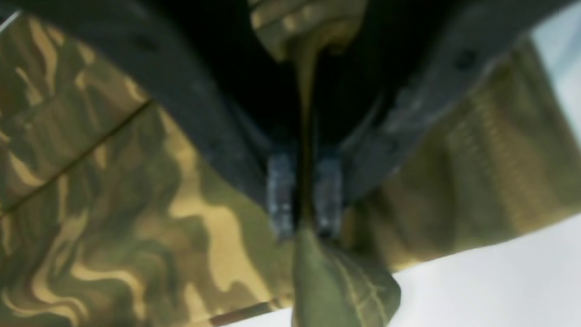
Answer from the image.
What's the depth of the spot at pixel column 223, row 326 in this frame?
About 7.3 inches
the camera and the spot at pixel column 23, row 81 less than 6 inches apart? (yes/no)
No
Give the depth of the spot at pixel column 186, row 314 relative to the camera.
About 7.6 inches
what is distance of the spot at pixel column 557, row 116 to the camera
About 5.3 inches
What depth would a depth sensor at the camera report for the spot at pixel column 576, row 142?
About 5.1 inches
